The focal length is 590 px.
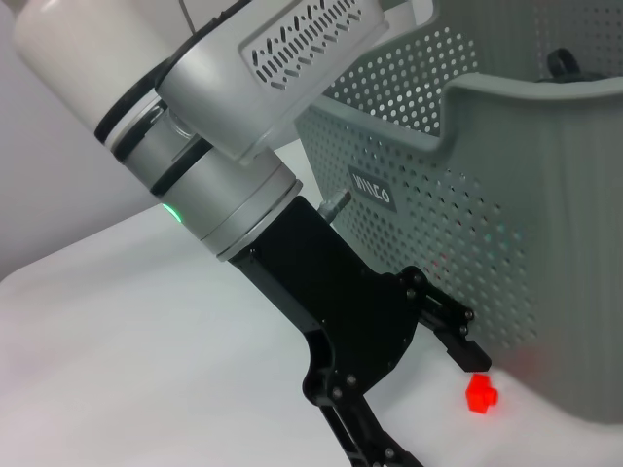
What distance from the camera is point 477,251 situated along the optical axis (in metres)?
0.29

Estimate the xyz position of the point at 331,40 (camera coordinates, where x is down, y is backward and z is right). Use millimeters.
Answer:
(-74, -224, 5)

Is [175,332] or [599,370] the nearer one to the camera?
[599,370]

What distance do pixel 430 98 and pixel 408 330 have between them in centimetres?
34.5

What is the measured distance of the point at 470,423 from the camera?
329mm

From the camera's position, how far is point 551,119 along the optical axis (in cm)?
20.7

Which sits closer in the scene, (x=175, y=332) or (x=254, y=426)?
(x=254, y=426)

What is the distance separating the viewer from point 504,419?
0.33m

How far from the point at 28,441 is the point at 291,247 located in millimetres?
306

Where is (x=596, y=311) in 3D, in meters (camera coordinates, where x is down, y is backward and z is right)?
(0.032, -0.251, 0.118)

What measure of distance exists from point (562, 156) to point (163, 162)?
0.15 meters

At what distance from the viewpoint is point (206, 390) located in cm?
41.8

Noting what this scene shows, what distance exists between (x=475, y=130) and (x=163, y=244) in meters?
0.45

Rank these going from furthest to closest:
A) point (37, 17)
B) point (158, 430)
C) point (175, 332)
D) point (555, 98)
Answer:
point (175, 332)
point (158, 430)
point (37, 17)
point (555, 98)

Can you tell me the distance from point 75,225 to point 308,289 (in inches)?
21.60

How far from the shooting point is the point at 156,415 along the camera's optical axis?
0.41 m

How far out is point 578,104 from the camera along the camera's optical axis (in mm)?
196

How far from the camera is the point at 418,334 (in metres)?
0.40

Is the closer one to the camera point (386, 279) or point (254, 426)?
point (386, 279)

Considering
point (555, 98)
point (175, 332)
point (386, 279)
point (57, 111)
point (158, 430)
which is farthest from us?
point (57, 111)

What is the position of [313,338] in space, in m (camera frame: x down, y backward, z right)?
(0.046, -0.265, -0.002)

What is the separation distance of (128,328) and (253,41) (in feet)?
1.20

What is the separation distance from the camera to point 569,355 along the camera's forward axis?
279mm
